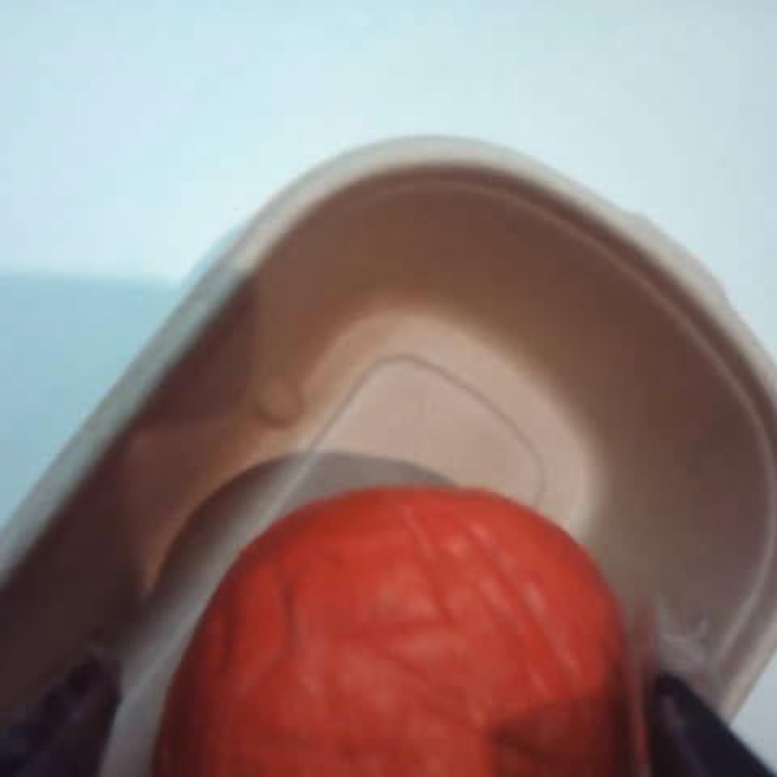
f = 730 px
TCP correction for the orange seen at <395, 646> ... 4 millimeters right and 9 millimeters up.
